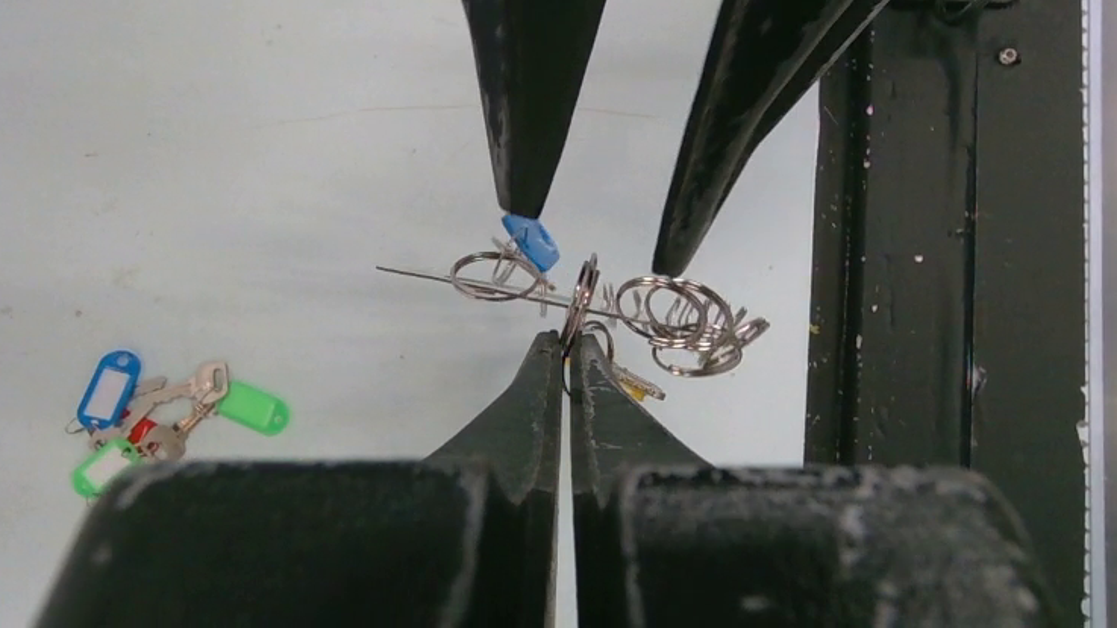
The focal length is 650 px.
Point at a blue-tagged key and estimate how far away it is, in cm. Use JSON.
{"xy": [109, 392], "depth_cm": 39.5}
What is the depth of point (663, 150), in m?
0.393
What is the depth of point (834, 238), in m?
0.379
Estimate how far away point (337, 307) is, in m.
0.398
